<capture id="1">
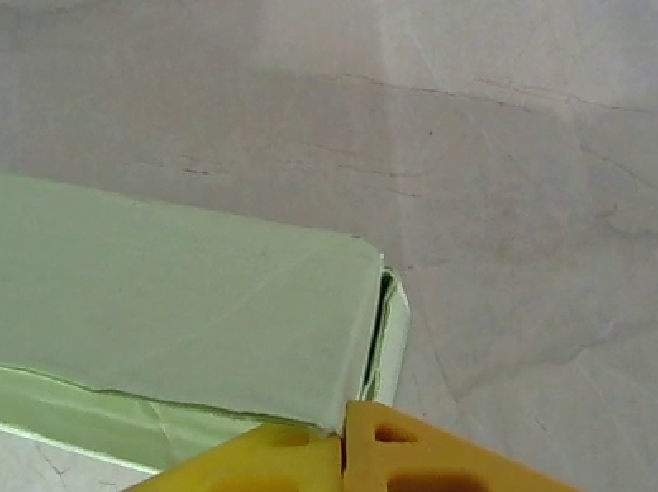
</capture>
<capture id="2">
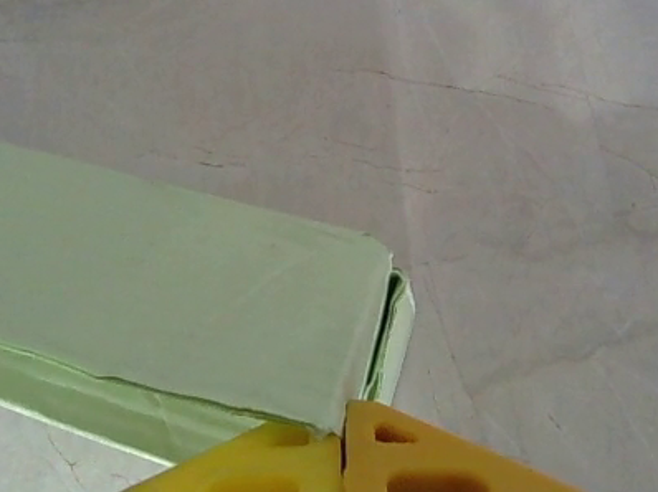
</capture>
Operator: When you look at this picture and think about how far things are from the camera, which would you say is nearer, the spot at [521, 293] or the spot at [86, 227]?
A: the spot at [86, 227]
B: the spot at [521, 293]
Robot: A
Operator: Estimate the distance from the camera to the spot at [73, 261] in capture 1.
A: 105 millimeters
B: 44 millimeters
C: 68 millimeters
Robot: A
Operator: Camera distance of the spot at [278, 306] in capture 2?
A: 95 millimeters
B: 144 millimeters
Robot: A
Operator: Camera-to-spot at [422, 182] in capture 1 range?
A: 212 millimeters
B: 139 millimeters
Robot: A
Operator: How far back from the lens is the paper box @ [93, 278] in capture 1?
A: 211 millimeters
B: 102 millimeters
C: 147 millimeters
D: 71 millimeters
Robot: B
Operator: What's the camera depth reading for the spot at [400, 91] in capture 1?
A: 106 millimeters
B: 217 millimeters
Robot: B
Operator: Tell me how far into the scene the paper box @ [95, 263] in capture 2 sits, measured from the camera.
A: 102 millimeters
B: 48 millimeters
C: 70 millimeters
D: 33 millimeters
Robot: A
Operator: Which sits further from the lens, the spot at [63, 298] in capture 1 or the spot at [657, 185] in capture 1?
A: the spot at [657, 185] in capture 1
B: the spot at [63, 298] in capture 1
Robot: A
